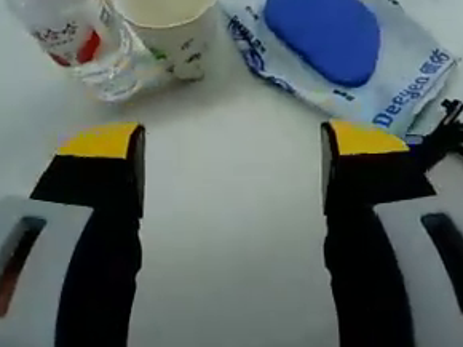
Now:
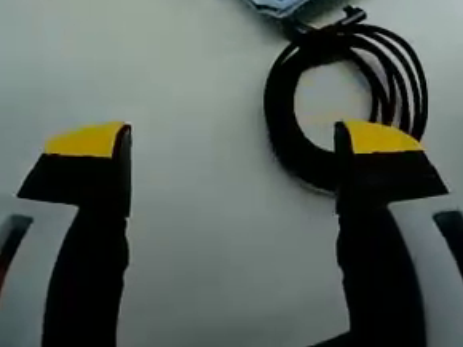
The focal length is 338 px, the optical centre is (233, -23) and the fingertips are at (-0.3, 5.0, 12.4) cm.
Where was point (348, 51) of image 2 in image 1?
[458, 146]
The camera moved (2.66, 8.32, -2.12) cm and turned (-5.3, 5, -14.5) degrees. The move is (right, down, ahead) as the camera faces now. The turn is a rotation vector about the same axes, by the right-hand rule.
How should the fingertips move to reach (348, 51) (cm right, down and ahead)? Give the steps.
In image 1: (458, 146)
Lens distortion: too large to triangulate
Depth ≈ 22.3 cm
Right of the camera ≈ 8.1 cm
Down from the camera ≈ 5.2 cm
From the fingertips = (right, down, depth) − fingertips = (8.1, 5.2, 22.3) − (-0.3, 5.0, 12.4) = (8.4, 0.2, 9.9) cm
Between the fingers? no
